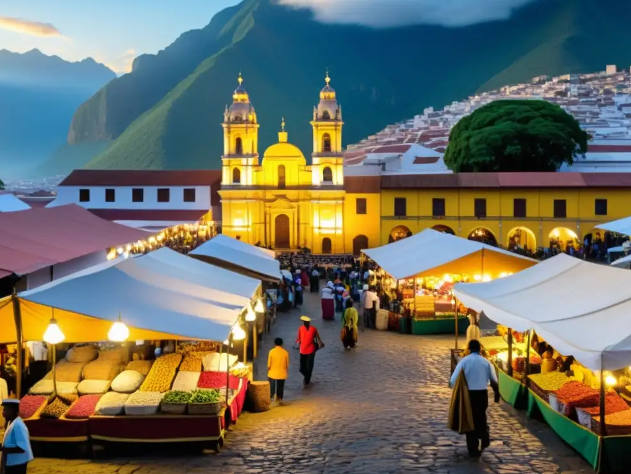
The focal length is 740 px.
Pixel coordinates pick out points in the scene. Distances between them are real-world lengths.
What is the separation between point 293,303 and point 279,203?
2537 cm

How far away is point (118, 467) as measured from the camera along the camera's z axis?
318 inches

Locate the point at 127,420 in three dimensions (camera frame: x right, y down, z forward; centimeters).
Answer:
(-216, 211, 851)

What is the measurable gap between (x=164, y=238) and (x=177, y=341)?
2687cm

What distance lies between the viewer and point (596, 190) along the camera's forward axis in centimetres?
4274

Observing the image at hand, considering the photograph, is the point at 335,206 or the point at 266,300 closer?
the point at 266,300

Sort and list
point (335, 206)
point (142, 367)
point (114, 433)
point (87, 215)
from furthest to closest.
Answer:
point (335, 206) → point (87, 215) → point (142, 367) → point (114, 433)

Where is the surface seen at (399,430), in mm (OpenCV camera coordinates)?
(1053, 2409, 9206)

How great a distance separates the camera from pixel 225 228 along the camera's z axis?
49211mm

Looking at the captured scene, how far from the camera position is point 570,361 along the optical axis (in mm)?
10668

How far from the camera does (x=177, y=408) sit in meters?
8.61

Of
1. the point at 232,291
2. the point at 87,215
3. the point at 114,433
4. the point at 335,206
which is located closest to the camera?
the point at 114,433

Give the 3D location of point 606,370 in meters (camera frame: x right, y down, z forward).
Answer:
(2.90, 1.33, 7.38)

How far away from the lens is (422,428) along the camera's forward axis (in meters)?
9.35

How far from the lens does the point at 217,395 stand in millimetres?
8997

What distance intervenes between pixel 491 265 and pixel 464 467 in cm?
1062

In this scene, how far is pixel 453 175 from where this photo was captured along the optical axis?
4480cm

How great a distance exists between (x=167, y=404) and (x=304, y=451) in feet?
5.52

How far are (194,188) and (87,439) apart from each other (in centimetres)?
4599

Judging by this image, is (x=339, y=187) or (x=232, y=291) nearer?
(x=232, y=291)

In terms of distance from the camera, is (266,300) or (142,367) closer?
(142,367)

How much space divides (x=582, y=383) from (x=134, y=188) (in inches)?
1863

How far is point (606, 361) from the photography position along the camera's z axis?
7.36 metres
